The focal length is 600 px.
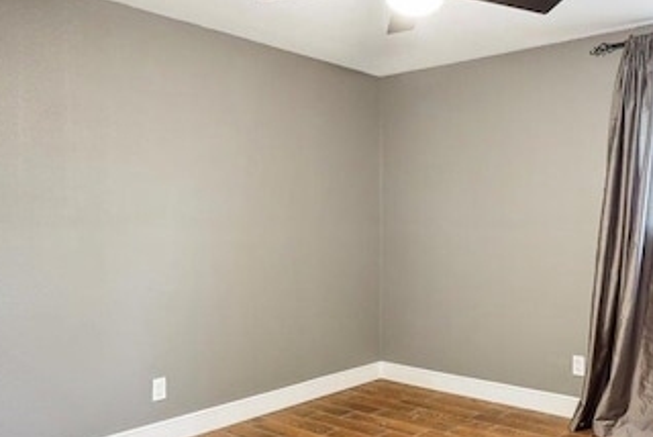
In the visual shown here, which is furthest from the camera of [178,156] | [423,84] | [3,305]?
[423,84]

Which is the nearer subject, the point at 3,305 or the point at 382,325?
the point at 3,305

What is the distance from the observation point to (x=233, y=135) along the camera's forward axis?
401 centimetres

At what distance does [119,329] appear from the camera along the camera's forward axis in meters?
3.51

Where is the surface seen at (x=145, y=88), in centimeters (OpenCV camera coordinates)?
(-98, -73, 363)

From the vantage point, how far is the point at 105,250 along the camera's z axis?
3.47 metres

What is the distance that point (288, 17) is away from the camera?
3583mm

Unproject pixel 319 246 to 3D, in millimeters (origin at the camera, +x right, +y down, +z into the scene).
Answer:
(-29, 204, 4480)

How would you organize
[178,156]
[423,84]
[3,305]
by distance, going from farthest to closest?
[423,84] → [178,156] → [3,305]

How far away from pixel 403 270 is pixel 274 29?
204 centimetres

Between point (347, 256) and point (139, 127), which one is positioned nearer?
point (139, 127)

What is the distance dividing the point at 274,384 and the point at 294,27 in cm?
232

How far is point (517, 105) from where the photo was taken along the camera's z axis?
13.2 feet

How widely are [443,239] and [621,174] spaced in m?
1.48

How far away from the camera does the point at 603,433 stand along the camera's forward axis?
3283mm

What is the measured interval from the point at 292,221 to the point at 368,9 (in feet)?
5.20

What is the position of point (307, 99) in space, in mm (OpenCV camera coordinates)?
(-112, -851, 4415)

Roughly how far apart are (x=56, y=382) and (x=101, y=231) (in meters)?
0.79

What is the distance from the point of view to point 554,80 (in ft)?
12.5

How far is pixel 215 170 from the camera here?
12.9 feet

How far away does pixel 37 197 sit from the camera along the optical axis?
10.7 ft

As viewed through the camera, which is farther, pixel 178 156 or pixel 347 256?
pixel 347 256

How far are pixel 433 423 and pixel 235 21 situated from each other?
273 centimetres
